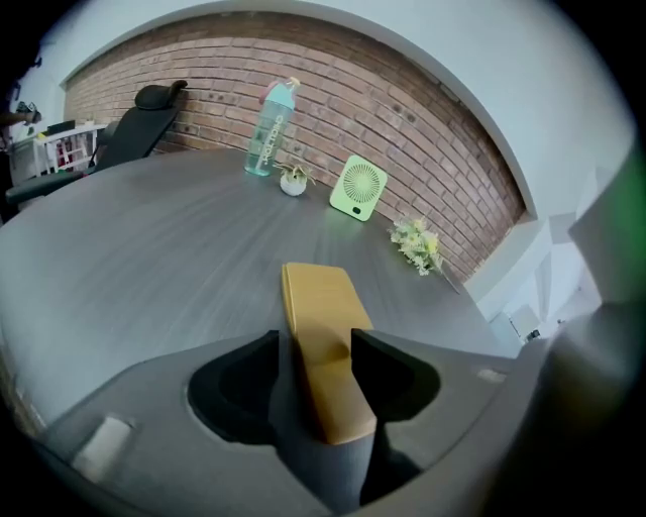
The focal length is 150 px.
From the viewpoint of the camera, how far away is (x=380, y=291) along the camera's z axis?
0.709 feet

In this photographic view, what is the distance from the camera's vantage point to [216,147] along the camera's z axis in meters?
0.543

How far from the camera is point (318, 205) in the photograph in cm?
38.0

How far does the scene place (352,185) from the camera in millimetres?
410

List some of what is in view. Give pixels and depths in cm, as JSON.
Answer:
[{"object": "calculator", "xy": [320, 332], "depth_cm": 11.6}]

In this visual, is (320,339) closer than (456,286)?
Yes

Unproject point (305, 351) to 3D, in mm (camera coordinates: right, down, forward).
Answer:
(-12, 70, 102)

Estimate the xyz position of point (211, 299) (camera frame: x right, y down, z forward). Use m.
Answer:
(-0.087, 0.034, 0.104)

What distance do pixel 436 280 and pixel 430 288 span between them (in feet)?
0.342

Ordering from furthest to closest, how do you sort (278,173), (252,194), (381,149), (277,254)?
(381,149) → (278,173) → (252,194) → (277,254)

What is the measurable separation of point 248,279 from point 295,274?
4.5cm

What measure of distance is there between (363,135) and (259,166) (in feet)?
1.471

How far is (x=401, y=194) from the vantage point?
64.0 cm

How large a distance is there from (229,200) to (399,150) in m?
0.679

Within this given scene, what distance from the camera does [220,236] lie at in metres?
0.155

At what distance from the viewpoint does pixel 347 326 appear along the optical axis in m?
0.119

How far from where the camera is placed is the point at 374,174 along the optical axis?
0.403 meters

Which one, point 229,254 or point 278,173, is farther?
point 278,173
